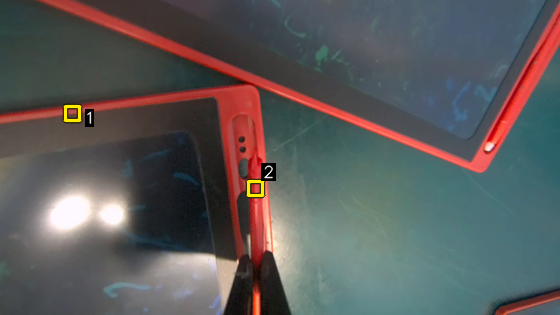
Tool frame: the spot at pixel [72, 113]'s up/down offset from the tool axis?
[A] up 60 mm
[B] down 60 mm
A
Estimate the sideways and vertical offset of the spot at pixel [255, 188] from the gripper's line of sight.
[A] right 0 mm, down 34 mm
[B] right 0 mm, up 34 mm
B
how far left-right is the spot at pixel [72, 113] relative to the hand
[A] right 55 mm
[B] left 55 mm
B
